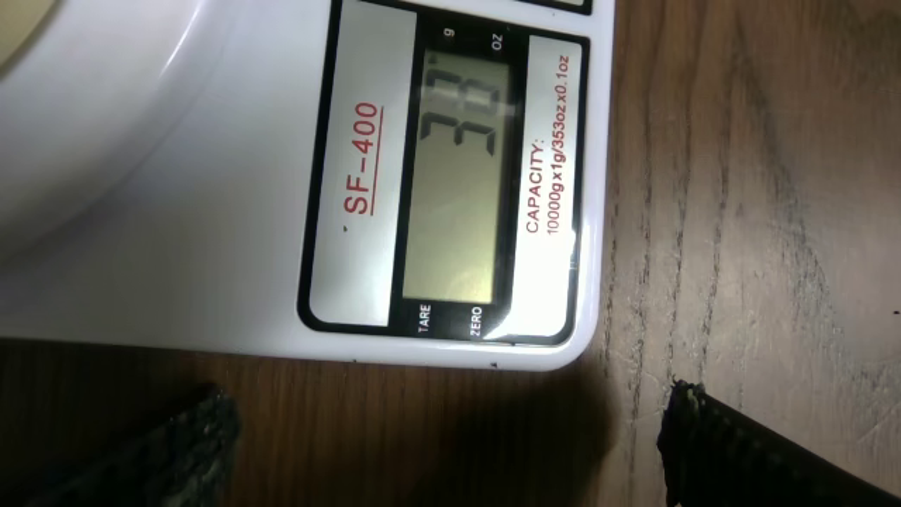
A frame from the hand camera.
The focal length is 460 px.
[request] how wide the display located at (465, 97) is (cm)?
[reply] 1.8 cm
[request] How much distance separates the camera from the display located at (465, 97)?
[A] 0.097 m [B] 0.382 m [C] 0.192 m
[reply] A
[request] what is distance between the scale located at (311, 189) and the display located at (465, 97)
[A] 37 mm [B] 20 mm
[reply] A
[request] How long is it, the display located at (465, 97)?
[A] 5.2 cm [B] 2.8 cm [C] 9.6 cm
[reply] A
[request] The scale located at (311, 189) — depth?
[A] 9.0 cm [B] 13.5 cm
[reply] A
